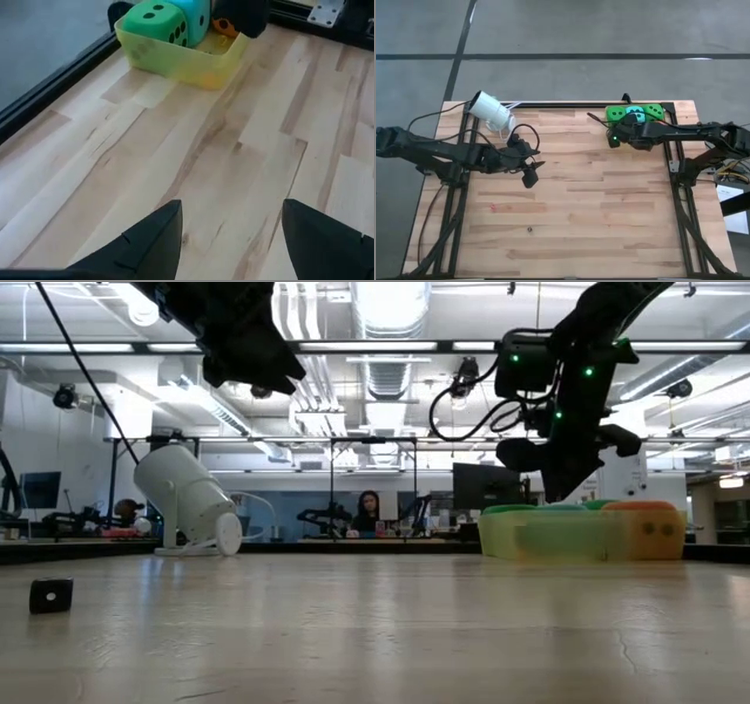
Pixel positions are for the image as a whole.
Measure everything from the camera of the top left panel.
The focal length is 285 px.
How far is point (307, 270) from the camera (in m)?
0.087
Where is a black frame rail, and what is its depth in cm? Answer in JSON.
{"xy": [32, 96], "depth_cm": 39.9}
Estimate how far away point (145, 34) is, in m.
0.410
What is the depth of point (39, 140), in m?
0.372
